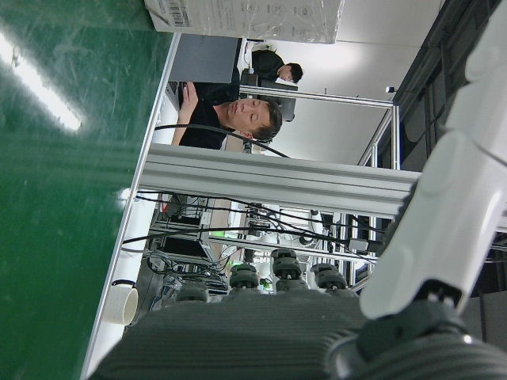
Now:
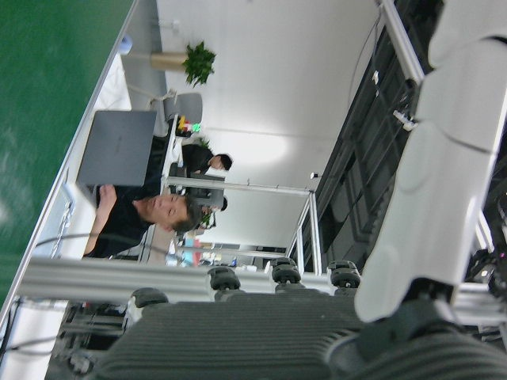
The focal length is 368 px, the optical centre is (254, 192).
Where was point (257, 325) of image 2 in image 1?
on the gripper
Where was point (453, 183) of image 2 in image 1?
moved
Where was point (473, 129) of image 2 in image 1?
moved
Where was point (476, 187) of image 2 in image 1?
moved
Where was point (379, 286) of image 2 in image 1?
on the gripper
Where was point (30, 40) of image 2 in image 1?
out of view
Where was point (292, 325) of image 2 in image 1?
on the gripper
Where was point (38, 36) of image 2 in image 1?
out of view
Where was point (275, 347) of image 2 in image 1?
on the gripper
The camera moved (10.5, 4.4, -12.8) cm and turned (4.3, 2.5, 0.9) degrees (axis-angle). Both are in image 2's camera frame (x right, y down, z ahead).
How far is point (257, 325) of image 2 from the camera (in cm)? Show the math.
In image 1: it moves with the camera, so can't triangulate
Depth by eye ≈ 8.4 cm
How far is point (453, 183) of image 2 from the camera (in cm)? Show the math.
In image 1: it moved, so can't triangulate
Depth by eye ≈ 7.3 cm
